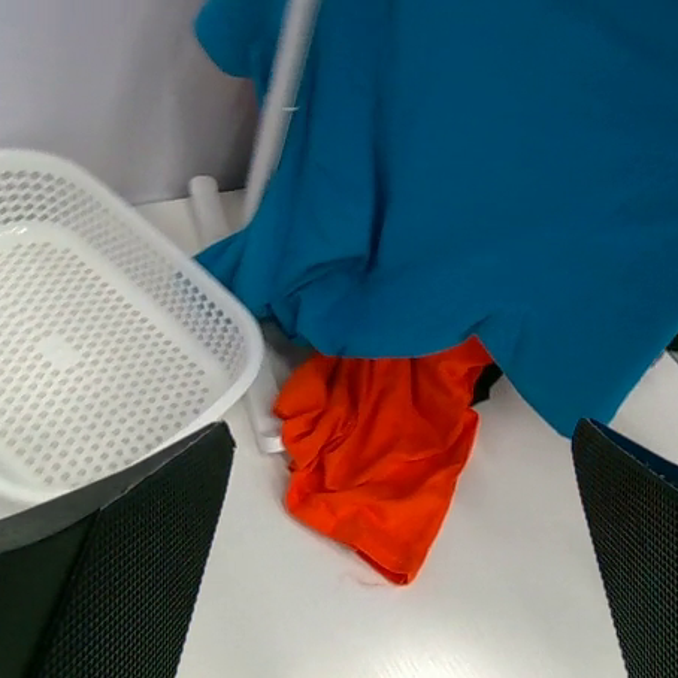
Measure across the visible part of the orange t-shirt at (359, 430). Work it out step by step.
Actual size ≈ 19.4 cm
Opposite edges: (278, 399), (462, 471)
Apparent size = √((462 - 278)² + (471 - 399)²) = 198 px
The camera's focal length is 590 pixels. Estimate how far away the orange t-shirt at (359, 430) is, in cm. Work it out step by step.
Depth = focal length × actual size / apparent size = 590 × 19.4 / 198 = 57.8 cm
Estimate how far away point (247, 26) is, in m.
0.497
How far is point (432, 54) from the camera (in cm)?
37.2
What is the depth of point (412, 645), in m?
0.489
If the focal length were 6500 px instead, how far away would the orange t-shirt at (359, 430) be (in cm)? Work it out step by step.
Depth = focal length × actual size / apparent size = 6500 × 19.4 / 198 = 636.9 cm
